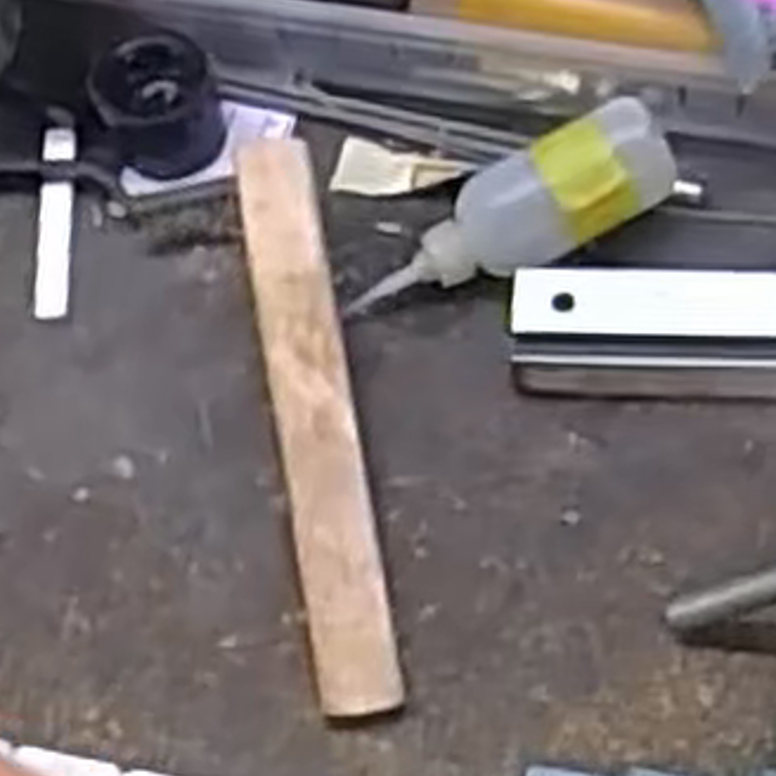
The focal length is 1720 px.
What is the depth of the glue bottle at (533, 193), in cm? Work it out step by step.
Opposite edges: (347, 311), (666, 139)
True size: about 12.2 cm
Size in pixels = sqrt((666 - 347)^2 + (311 - 139)^2) = 362 px
Distance from the camera = focal length * true size / size in pixels = 1720 * 12.2 / 362 = 58.0 cm
